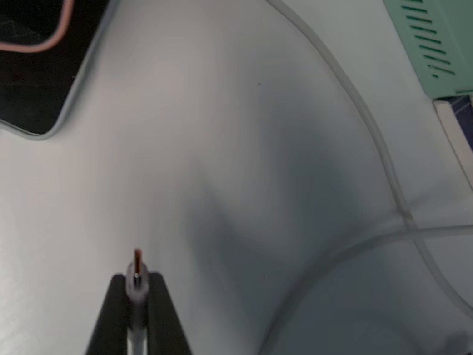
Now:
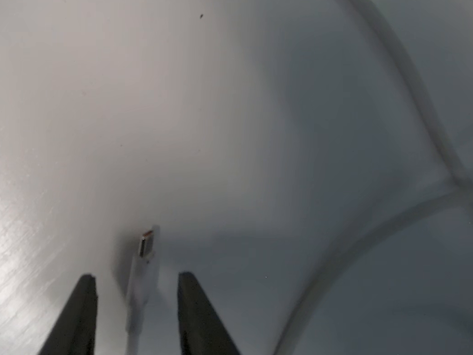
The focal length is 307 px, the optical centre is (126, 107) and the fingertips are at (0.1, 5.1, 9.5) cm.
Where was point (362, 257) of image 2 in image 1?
[336, 266]
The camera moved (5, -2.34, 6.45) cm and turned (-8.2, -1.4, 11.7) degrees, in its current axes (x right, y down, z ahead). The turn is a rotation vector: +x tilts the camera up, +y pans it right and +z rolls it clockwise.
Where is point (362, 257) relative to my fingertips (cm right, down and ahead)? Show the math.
Match in image 1: (336, 266)
Lens distortion: small
With the camera's turn undone = (336, 266) rotated by (8.2, 1.4, -11.7) degrees = (359, 172)
Parallax in y = 172 - 257 = -85 px
Pixels from centre = 172 - 107 = 65 px
Depth = (focal length * move down - pixels from centre * move ahead) / parallax = (307 * (-2.34) - 65 * 6.45) / (-85) = (-718.38 - 419.25) / (-85) = -1137.63 / (-85) = 13.4 cm
Right of the camera ≈ 10.3 cm
Down from the camera ≈ 6.1 cm
Offset = (right, down, depth) - fingertips = (10.3, 6.1, 13.4) - (0.1, 5.1, 9.5) = (10.2, 1.0, 3.9) cm
Would the fingertips close on that exact spot? no
